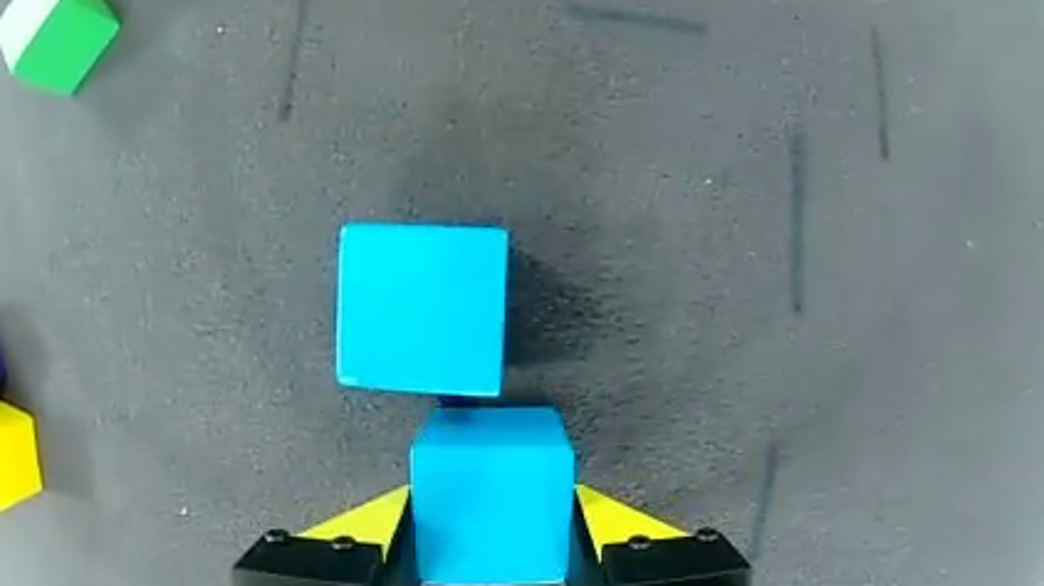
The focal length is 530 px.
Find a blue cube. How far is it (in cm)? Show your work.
Pixel: (421, 295)
Opposite edges: (337, 307), (503, 313)
Apparent size = sqrt((503 - 337)^2 + (313 - 307)^2) = 166 px
Actual size ≈ 3.0 cm
Distance from the camera = focal length * actual size / apparent size = 530 * 3.0 / 166 = 9.6 cm
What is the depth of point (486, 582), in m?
0.089
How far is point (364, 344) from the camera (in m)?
0.090
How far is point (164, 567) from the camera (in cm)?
12.6
